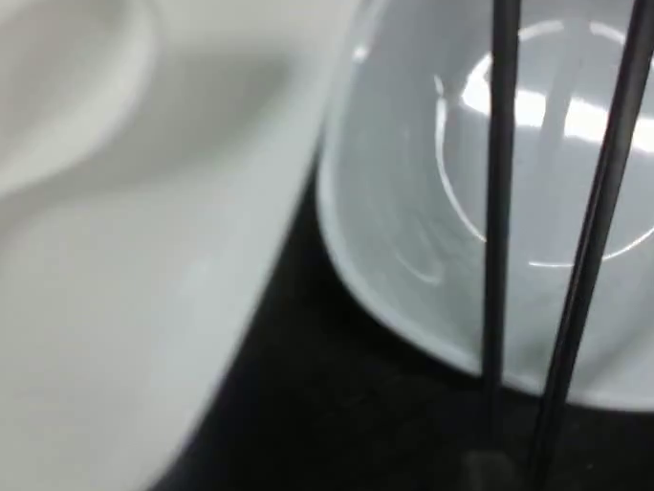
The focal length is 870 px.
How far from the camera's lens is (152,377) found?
0.225 metres

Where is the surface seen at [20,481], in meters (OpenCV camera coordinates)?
(-0.077, 0.059, 0.215)

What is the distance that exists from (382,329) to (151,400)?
67mm

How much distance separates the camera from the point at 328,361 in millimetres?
242

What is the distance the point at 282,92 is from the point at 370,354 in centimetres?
7.6

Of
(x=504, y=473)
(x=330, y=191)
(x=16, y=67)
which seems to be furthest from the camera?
(x=16, y=67)

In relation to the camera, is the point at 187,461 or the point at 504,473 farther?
the point at 187,461

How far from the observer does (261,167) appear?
23.2 centimetres

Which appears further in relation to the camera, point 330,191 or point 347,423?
point 347,423

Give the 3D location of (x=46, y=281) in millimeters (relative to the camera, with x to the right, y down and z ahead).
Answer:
(-77, 10, 237)

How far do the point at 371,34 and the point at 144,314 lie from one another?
95 millimetres

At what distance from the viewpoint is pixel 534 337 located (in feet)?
0.773

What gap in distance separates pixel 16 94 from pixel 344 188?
9.4cm

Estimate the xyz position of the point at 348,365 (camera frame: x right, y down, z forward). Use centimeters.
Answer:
(0.6, 3.4, 24.3)

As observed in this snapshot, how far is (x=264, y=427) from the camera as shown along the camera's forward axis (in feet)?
0.791

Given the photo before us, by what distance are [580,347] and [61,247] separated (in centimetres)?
14.2

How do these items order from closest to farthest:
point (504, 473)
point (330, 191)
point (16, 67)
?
point (504, 473) → point (330, 191) → point (16, 67)

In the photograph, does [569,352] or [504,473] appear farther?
[569,352]

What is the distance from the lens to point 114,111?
0.215 meters

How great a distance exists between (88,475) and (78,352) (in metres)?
0.037

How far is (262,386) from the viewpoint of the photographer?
0.241 m

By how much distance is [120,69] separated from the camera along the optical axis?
21.2 cm

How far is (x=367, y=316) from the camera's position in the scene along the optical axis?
0.243 meters
